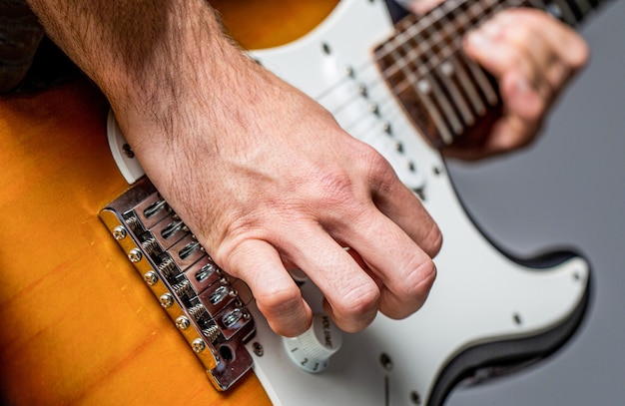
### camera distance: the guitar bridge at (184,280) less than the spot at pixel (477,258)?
yes

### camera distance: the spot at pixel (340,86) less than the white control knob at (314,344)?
no

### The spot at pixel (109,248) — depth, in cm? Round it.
~37 centimeters

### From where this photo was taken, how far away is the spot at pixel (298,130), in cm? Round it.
~38 centimeters

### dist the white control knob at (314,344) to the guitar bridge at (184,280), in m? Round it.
~0.06 meters

